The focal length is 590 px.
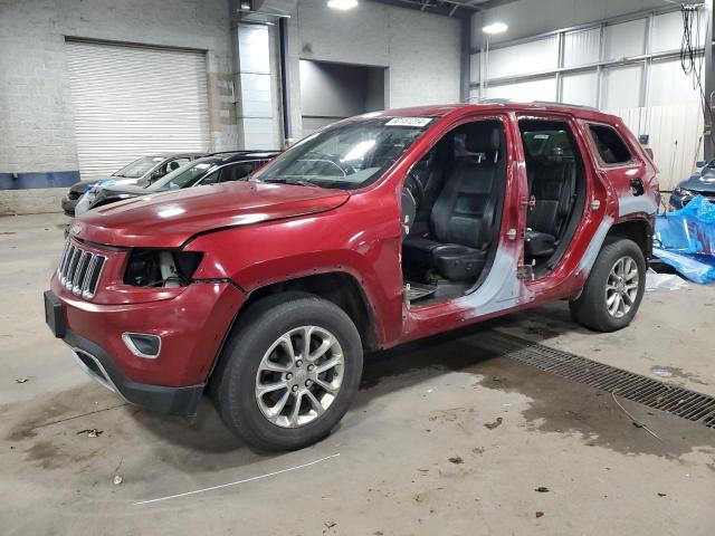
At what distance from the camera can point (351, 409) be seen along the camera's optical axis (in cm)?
326

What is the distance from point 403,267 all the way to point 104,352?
2145mm

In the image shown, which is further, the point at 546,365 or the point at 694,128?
the point at 694,128

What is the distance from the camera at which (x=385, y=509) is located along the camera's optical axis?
7.70 ft

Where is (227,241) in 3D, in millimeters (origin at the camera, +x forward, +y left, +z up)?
(2461, 546, 110)

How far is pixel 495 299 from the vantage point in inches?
140

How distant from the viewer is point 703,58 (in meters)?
14.2

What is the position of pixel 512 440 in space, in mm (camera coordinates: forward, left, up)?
(2875, -759, -846)

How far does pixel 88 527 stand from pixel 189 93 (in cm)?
1482

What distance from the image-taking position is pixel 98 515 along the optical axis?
92.9 inches

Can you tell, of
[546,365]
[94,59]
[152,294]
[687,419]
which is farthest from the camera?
[94,59]

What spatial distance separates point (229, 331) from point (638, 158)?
3.51 meters

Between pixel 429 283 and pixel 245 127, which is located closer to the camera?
pixel 429 283

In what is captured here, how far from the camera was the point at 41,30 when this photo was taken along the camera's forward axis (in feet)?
43.3

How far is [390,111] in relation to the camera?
389cm

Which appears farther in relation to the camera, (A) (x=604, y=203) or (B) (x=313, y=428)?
(A) (x=604, y=203)

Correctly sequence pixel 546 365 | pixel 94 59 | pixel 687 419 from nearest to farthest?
pixel 687 419
pixel 546 365
pixel 94 59

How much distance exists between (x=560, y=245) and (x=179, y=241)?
2.77m

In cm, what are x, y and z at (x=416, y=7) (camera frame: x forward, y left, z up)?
(1884, -189, 839)

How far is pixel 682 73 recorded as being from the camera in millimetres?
14734

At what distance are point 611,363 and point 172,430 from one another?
279 centimetres

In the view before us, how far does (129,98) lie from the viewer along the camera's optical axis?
582 inches

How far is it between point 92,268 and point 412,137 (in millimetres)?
1786
